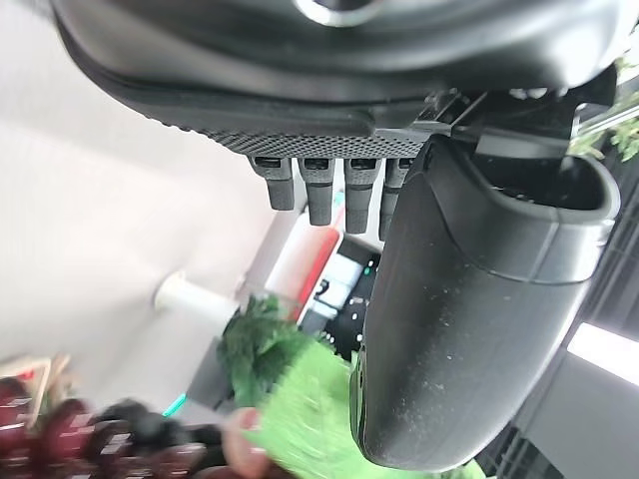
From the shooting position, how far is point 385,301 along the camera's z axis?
0.081m

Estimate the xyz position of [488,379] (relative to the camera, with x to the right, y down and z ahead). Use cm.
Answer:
(3.4, 2.9, 6.8)

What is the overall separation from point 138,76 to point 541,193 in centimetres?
7.7

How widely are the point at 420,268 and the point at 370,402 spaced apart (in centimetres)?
4.5

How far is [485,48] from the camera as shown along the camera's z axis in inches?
1.77

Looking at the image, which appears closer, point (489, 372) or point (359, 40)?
point (359, 40)

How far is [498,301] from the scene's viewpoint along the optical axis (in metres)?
0.058

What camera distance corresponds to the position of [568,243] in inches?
2.07

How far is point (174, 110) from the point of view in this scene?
2.23 inches

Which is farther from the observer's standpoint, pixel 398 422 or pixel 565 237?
pixel 398 422

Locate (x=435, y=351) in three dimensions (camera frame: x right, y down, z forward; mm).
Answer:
(23, 23, 68)

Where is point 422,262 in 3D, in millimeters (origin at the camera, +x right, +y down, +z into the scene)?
(19, 3, 67)

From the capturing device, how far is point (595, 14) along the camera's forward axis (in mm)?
39

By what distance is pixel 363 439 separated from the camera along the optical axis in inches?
3.72

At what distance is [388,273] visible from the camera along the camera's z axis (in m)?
0.081

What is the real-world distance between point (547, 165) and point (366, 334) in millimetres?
63

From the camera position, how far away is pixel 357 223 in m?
0.168

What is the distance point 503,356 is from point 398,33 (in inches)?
2.50

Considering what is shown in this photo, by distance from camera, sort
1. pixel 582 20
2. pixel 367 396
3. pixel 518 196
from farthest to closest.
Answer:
1. pixel 367 396
2. pixel 518 196
3. pixel 582 20

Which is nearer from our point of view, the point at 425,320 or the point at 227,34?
the point at 227,34

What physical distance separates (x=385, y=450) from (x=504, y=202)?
0.074 metres

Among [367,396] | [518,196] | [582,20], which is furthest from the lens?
[367,396]
